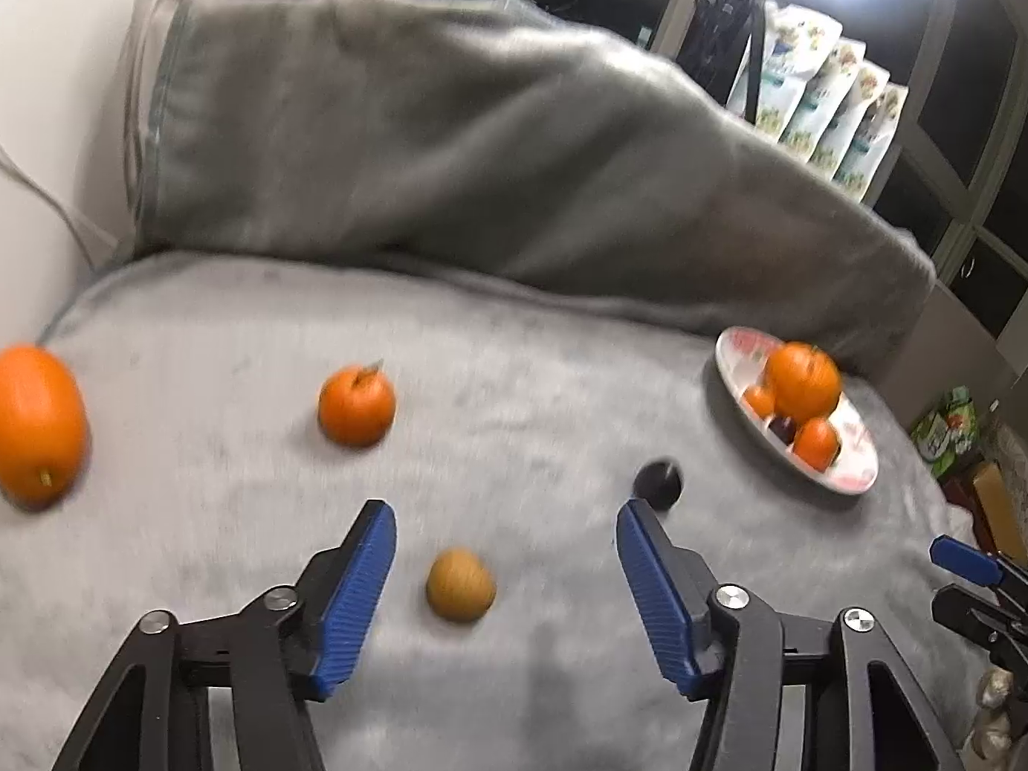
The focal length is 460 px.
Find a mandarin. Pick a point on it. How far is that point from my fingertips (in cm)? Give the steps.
Where the fingertips would meet: at (506, 509), depth ~ 13.1 cm
Mandarin: at (357, 406), depth ~ 19.7 cm
Forward = object depth - fingertip depth = 19.7 - 13.1 = 6.6 cm
Right of the fingertips ~ -6.7 cm
Down from the fingertips ~ -2.8 cm
Distance = sqrt(forward**2 + right**2 + down**2) = sqrt(6.6**2 + (-6.7)**2 + (-2.8)**2) = 9.8 cm
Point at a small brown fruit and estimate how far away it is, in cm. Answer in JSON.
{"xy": [461, 584], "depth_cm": 15.5}
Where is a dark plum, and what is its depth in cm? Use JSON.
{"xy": [659, 482], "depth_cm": 22.4}
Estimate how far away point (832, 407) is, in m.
0.305
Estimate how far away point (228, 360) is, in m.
0.217
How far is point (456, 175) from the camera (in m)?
0.270
